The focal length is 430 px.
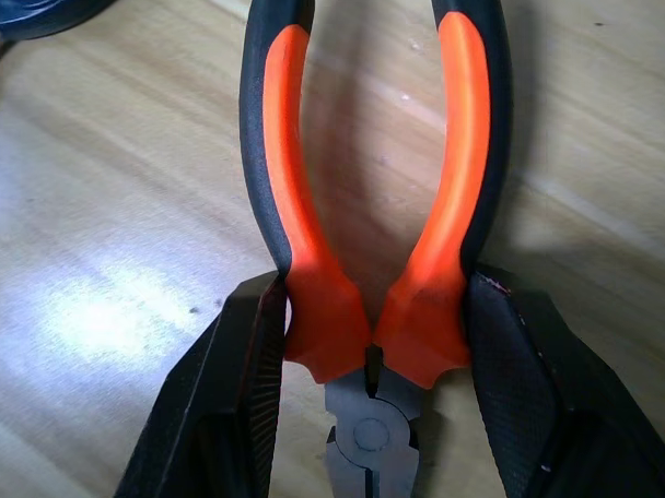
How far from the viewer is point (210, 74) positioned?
0.12 m

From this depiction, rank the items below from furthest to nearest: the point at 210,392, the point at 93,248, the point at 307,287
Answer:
the point at 93,248 → the point at 307,287 → the point at 210,392

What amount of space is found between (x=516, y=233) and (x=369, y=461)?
0.06 metres

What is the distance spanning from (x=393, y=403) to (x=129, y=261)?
8.1cm

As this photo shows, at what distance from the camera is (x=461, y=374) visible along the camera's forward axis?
9.8 cm

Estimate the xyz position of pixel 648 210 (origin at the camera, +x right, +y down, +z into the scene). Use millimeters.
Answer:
(73, -9, 99)

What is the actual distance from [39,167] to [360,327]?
0.11m

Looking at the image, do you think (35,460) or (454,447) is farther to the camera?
(35,460)

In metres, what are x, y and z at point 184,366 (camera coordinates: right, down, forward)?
(-0.023, 0.019, 0.068)

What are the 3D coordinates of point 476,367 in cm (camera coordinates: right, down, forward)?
(3.0, 2.5, 9.0)

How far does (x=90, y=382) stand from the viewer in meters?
0.12

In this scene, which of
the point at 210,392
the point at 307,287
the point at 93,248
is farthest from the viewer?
the point at 93,248

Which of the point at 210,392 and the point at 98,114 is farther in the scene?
the point at 98,114

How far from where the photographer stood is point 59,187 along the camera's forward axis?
124mm

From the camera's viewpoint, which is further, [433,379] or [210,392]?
[433,379]

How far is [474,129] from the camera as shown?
89 millimetres

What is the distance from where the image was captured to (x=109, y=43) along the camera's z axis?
0.12 meters

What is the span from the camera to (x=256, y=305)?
0.08 meters

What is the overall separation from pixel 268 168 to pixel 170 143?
4.3 centimetres

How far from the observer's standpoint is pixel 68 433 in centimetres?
12.2

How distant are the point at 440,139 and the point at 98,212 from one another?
9.6 cm

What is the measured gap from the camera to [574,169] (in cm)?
10.0

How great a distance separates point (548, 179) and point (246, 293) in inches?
2.88
